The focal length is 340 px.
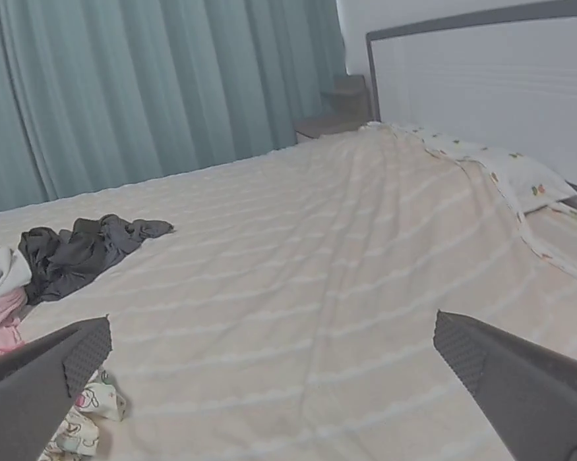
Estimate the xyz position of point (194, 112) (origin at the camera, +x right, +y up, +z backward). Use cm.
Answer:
(-47.9, 58.5, -160.9)

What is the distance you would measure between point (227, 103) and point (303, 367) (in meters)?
1.46

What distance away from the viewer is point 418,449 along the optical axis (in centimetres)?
34.9

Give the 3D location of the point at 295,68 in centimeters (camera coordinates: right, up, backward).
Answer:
(4.9, 88.0, -172.1)

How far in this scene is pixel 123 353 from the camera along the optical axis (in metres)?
0.54

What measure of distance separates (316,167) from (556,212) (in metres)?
0.72

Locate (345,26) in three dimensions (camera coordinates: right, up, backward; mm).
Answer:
(324, 1077, -1600)

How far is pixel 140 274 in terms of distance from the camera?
2.487ft

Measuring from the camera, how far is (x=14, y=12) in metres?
1.11

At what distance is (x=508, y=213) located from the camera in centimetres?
59.8

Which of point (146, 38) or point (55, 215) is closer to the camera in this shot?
point (55, 215)

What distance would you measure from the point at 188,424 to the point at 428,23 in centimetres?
127.9

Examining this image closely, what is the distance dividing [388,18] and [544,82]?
2.612 feet

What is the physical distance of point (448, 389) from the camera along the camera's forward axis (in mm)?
404

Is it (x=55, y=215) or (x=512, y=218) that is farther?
(x=55, y=215)

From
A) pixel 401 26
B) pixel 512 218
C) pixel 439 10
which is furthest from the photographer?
pixel 401 26

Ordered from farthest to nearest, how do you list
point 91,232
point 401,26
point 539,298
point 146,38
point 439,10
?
1. point 146,38
2. point 401,26
3. point 439,10
4. point 91,232
5. point 539,298

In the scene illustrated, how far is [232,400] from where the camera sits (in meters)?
0.45

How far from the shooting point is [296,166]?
1232 mm

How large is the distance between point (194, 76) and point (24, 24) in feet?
3.04

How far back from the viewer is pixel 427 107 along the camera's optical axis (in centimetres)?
115.7

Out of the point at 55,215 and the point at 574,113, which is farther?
the point at 55,215

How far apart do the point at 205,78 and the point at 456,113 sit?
3.840ft
